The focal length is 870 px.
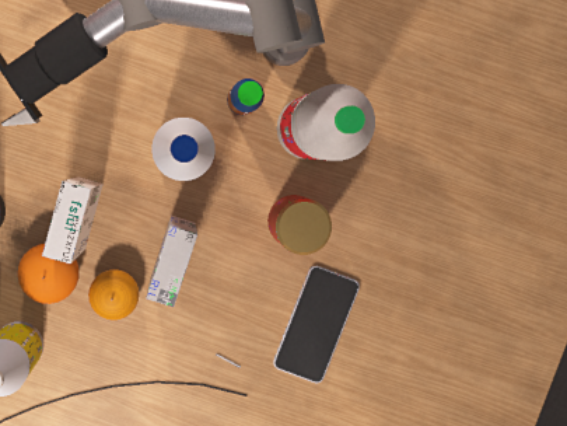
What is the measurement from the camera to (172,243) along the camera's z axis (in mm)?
1050

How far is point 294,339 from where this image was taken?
1.25 m

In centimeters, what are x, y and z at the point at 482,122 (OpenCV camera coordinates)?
(28.3, -12.9, 127.1)

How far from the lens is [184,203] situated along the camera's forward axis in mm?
1227

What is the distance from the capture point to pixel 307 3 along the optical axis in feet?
3.43

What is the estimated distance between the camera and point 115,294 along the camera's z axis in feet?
3.81

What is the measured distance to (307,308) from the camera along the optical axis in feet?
4.10

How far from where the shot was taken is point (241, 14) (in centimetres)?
95.8

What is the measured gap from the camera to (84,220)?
1073mm

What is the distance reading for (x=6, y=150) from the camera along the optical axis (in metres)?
1.19
